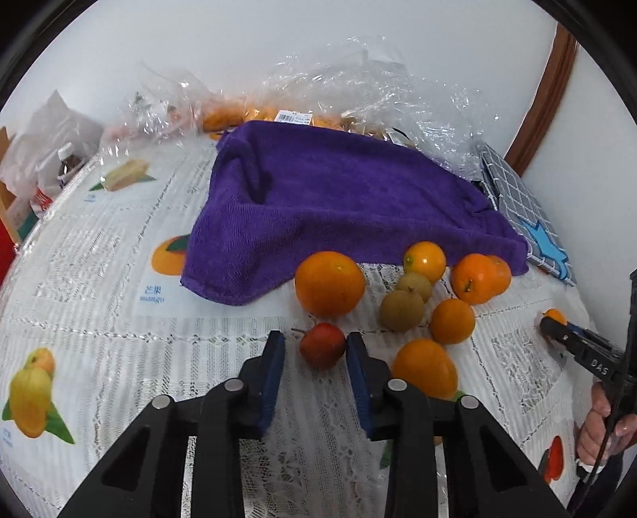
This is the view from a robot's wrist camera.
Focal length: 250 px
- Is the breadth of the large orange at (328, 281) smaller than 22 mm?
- Nope.
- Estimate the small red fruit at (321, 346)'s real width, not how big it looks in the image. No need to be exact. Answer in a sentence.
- To grasp the small red fruit at (321, 346), the gripper must open about 22 mm.
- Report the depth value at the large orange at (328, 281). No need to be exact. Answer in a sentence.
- The range from the camera to the large orange at (328, 281) is 130 mm.
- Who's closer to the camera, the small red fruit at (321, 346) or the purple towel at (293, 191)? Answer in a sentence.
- Of the small red fruit at (321, 346) and the purple towel at (293, 191), the one in front from the camera's view is the small red fruit.
